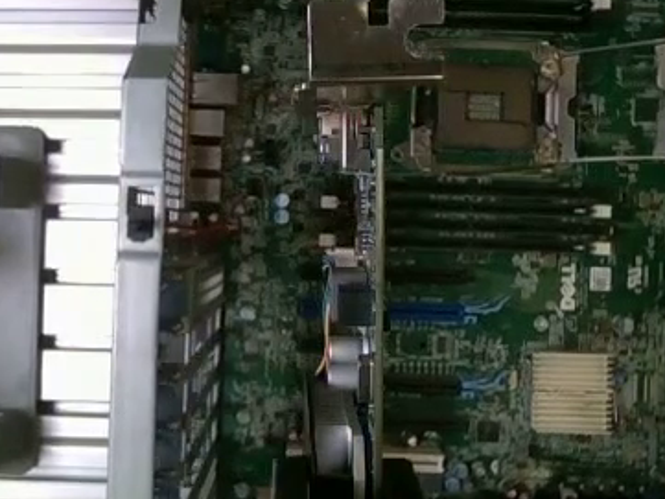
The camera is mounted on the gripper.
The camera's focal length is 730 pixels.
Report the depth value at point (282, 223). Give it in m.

That's 0.412 meters.

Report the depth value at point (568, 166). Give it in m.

That's 0.417 meters.

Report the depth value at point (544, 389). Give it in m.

That's 0.416 meters.

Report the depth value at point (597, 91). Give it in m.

That's 0.417 meters.

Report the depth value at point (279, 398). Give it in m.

That's 0.416 meters.

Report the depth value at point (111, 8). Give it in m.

That's 0.426 meters.

